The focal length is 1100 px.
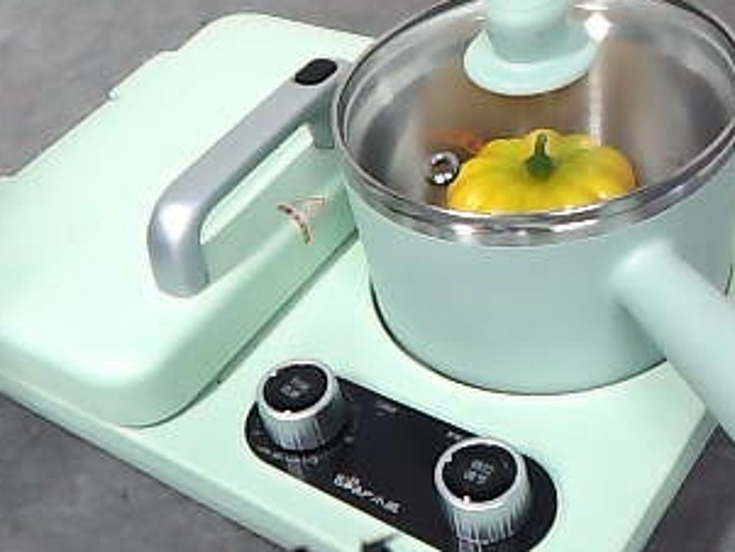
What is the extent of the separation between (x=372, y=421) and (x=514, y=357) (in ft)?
0.204

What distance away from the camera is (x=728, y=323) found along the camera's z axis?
356 millimetres

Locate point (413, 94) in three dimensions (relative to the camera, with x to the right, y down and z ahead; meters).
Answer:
(0.019, -0.075, 0.458)

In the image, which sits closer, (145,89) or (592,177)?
(592,177)

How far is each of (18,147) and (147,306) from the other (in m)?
0.329

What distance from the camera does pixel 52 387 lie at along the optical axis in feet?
1.563

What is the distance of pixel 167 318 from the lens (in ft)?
1.503

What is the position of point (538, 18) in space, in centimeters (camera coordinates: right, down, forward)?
(5.9, -9.0, 39.1)

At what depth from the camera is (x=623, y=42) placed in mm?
451

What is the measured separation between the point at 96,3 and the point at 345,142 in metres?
0.527

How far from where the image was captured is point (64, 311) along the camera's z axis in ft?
1.552

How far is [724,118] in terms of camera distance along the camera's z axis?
410 mm

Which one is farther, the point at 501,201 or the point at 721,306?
the point at 501,201

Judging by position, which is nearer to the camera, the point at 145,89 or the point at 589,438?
the point at 589,438

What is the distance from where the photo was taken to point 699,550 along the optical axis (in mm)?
435

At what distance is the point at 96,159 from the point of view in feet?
1.804

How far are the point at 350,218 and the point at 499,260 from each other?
0.458 ft

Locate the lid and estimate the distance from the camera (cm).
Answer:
(540, 45), 39.6 cm

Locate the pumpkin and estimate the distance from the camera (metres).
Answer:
(540,174), 0.446 metres
